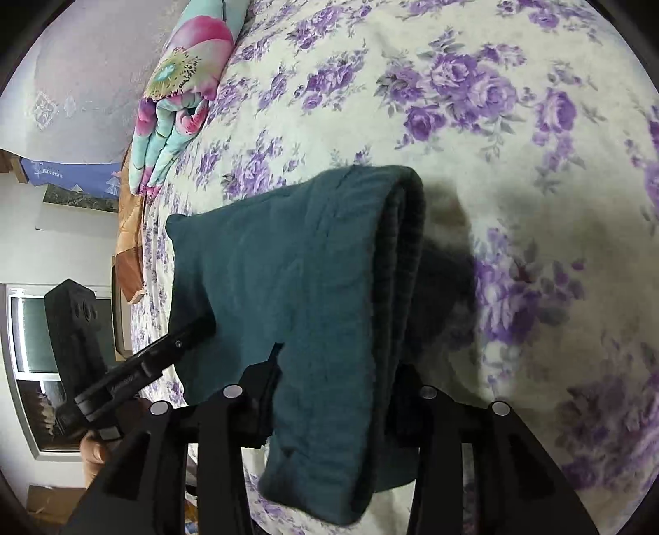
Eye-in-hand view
Q1. At what distance from the camera does the surface at [131, 167] appear?
A1. approximately 389 mm

Q2. I need to know: is the surface at [298, 156] over 200 mm from the camera? Reply YES or NO.
A2. NO

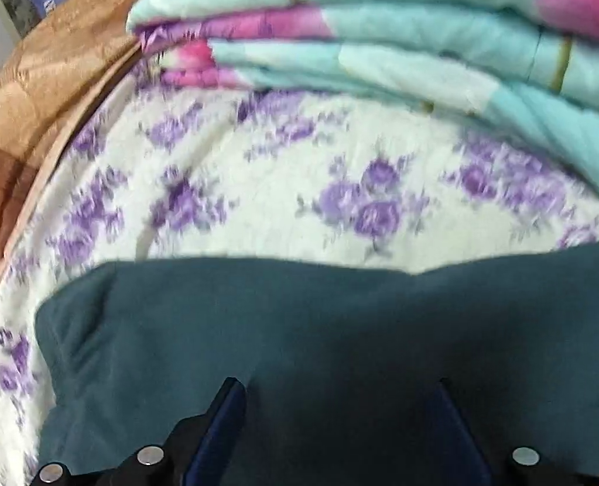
Q3. At what distance from the camera does the surface at [444, 33] appear?
A3. approximately 147 mm

Q4. I need to know: is the surface at [297, 86] over 400 mm from the camera? Reply YES or NO.
A4. NO

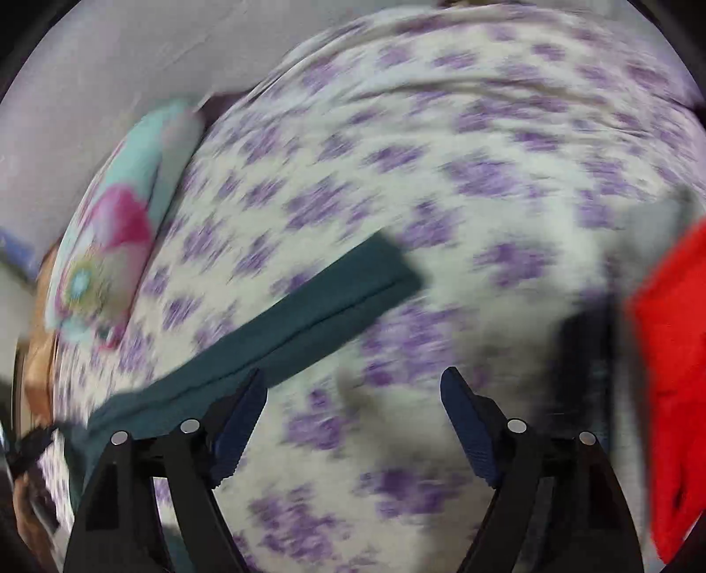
Q5. At what distance from the camera does the surface at [426, 509] appear?
A5. approximately 115 mm

Q6. I need to know: is the surface at [363, 481] over 90 mm from the camera? Reply YES or NO.
A6. YES

